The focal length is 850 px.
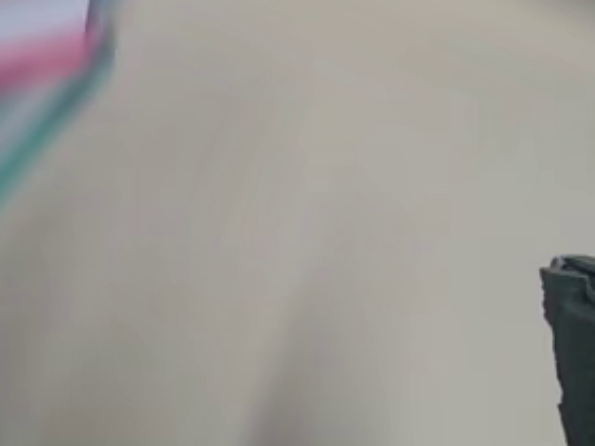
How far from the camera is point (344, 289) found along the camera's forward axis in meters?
0.220

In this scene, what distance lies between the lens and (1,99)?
0.192 metres

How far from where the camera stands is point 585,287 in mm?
97

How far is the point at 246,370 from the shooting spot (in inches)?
7.56

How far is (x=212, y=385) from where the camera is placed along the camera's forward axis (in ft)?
0.611

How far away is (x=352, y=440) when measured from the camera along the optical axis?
18.8 cm

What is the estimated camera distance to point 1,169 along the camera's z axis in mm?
180

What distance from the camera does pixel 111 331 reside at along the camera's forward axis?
0.186 meters

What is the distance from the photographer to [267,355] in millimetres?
197
